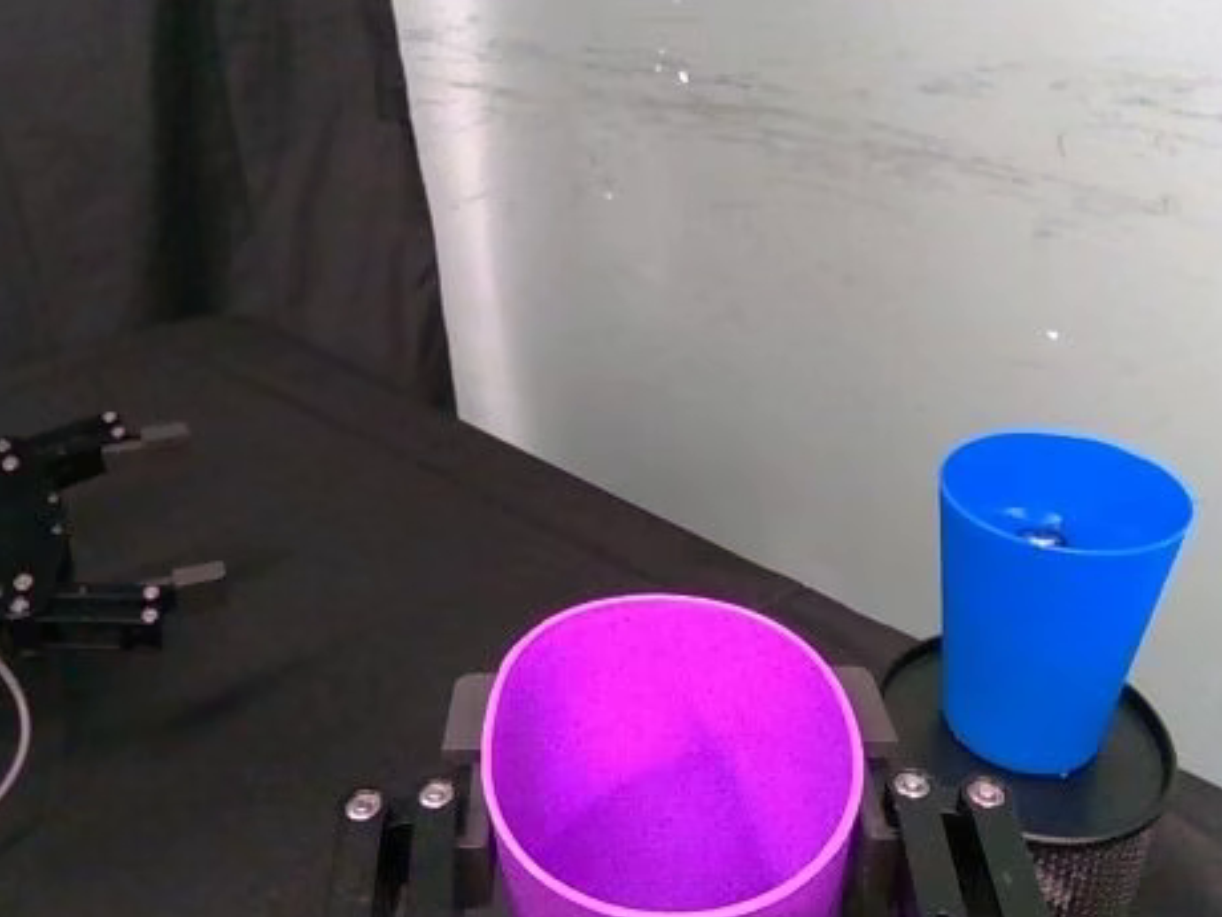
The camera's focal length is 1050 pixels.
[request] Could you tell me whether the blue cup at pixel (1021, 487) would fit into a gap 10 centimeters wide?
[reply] yes
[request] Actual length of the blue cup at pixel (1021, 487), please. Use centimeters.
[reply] About 9.4 centimeters, I think.
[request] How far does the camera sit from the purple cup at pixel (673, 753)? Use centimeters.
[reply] Close to 16.9 centimeters.
